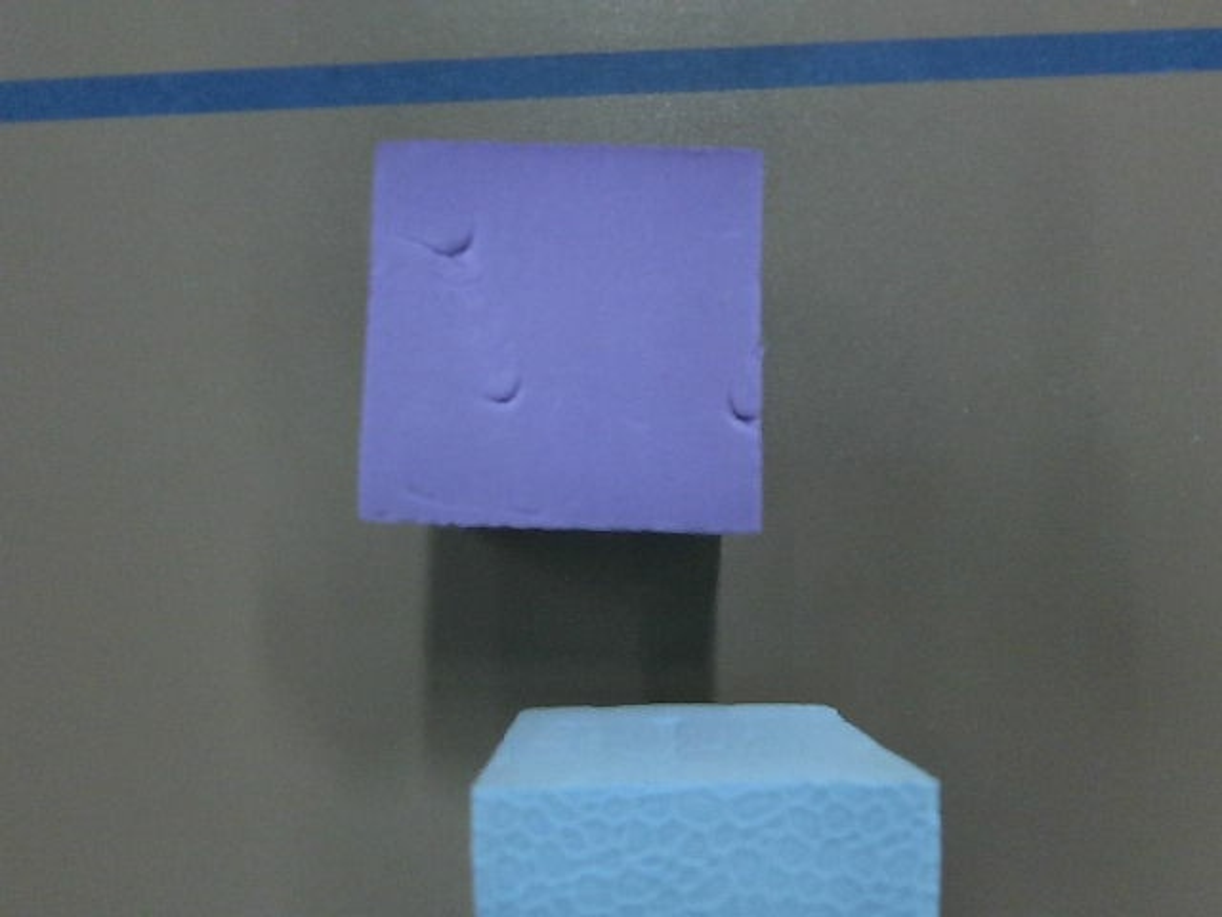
**Camera distance of the purple block near (562, 337) in centimeters?**
13.6 centimeters

**will need to grip the purple block near (562, 337), how wide is it
Use centimeters.**
6.1 centimeters

**Distance of the blue block near (701, 810) from the lens in centimeters?**
10.8 centimeters

**Taking depth into account, what's the distance between the blue block near (701, 810) and the purple block near (562, 337) in centimeters?**
7.0 centimeters

